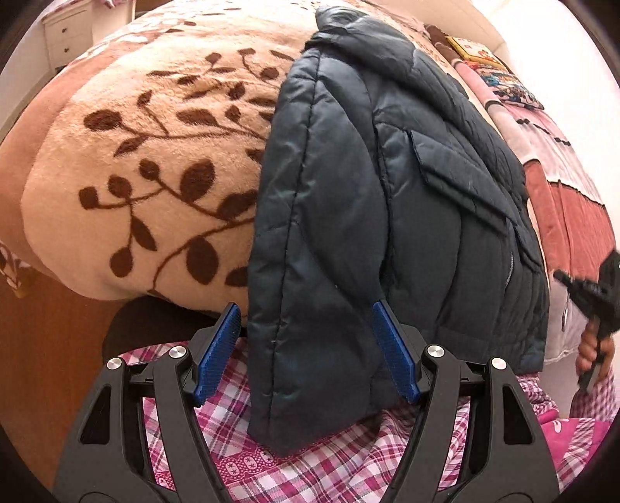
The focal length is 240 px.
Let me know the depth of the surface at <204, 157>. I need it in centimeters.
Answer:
12.1 centimeters
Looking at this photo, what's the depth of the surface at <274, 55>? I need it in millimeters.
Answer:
187 millimeters
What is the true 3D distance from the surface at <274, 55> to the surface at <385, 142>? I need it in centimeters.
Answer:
16.1 centimeters
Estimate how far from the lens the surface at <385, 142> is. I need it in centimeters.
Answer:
15.0 centimeters
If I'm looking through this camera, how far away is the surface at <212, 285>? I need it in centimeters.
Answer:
12.9 centimeters
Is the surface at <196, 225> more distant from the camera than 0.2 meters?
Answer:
no
